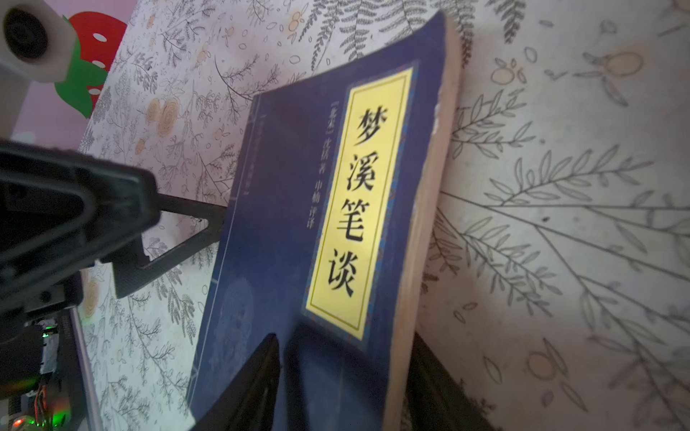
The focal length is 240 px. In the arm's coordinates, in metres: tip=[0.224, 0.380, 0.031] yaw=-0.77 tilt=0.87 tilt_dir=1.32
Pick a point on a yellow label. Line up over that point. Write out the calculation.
Yellow label: pixel (339, 295)
Going straight down, the gripper lands at: (338, 348)
Offset right in the image ≈ 0.005 m
Offset up in the image ≈ 0.019 m
Image right, in the arm's axes = (cos(yaw), sin(yaw)) = (cos(-0.77), sin(-0.77)) = (0.718, -0.696)
Image up, in the arm's axes = (-sin(yaw), cos(yaw)) = (0.696, 0.718)
Move = offset right · image right + offset up · image up = 0.005 · (0.718, -0.696) + 0.019 · (0.696, 0.718) = (0.017, 0.010) m
Target = tip + move = (0.224, 0.380) + (0.017, 0.010) = (0.241, 0.390) m
Distance to move = √(0.017² + 0.010²) = 0.01972 m
Lined up to begin with (within 0.02 m)? 0.01972 < 0.02, so yes
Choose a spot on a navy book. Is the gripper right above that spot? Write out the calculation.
Navy book: pixel (317, 279)
Going straight down, the gripper lands at: (338, 348)
Offset right in the image ≈ -0.007 m
Offset up in the image ≈ 0.024 m
Image right, in the arm's axes = (cos(yaw), sin(yaw)) = (cos(-0.77), sin(-0.77)) = (0.718, -0.696)
Image up, in the arm's axes = (-sin(yaw), cos(yaw)) = (0.696, 0.718)
Move = offset right · image right + offset up · image up = -0.007 · (0.718, -0.696) + 0.024 · (0.696, 0.718) = (0.012, 0.022) m
Target = tip + move = (0.224, 0.380) + (0.012, 0.022) = (0.236, 0.402) m
Distance to move = √(0.012² + 0.022²) = 0.025 m
Lined up (within 0.02 m)? 0.025 ≥ 0.02, so no
